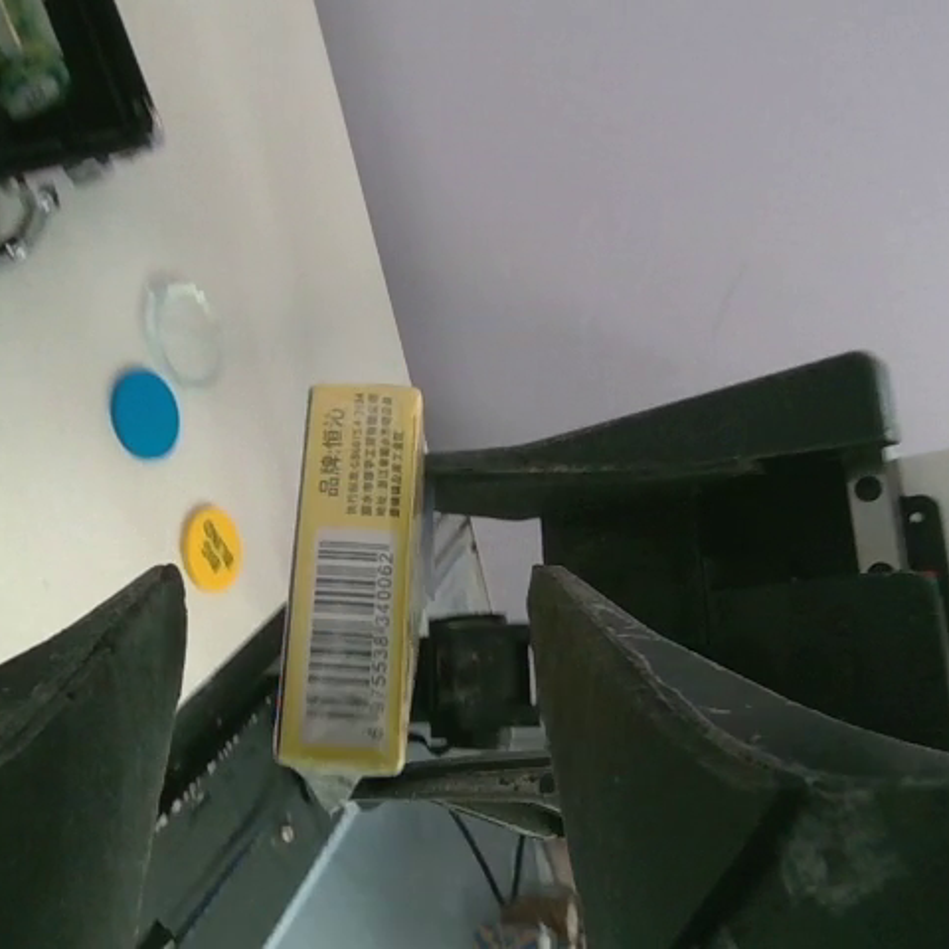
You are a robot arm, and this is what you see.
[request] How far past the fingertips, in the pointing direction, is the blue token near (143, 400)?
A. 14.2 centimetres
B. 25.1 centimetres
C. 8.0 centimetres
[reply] B.
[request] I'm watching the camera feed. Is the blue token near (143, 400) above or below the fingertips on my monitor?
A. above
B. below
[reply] A.
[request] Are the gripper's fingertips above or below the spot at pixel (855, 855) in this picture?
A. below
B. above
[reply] B.
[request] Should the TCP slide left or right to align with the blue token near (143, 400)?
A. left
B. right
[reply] A.
